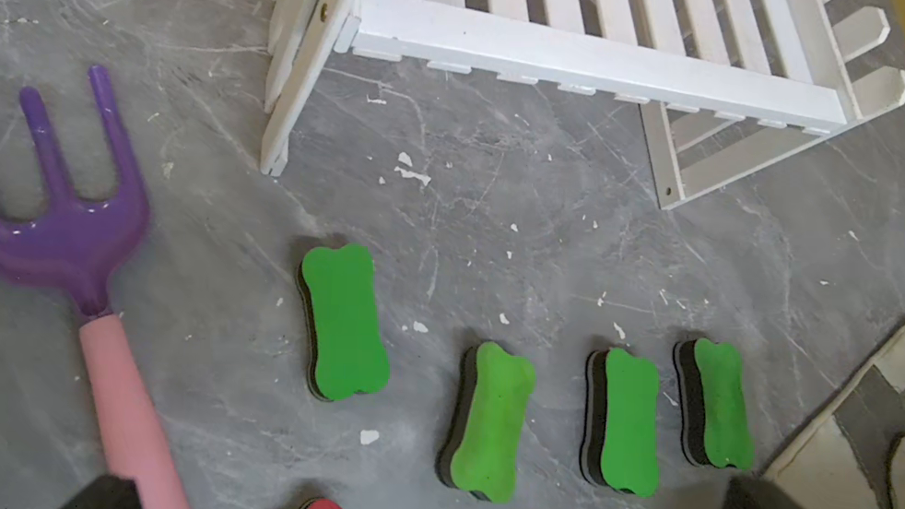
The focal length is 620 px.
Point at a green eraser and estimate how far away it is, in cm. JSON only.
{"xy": [334, 269], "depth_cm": 32.3}
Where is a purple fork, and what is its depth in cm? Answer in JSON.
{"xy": [64, 251], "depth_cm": 28.5}
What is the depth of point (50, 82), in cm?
31.7
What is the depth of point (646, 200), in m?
0.450
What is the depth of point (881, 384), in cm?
46.8
